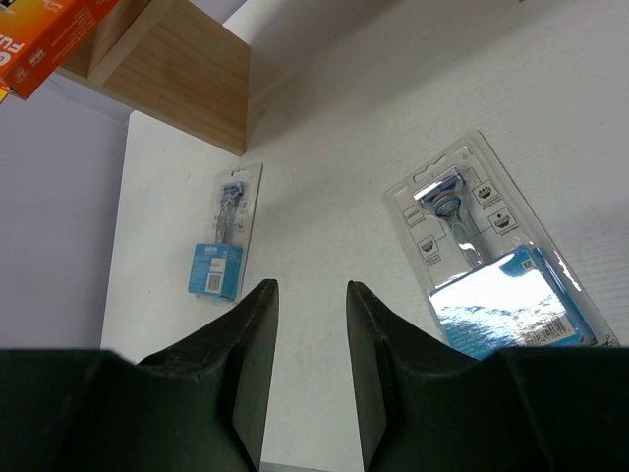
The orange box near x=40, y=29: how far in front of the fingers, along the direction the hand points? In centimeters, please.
19
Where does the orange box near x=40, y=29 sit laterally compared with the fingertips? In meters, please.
left 0.18
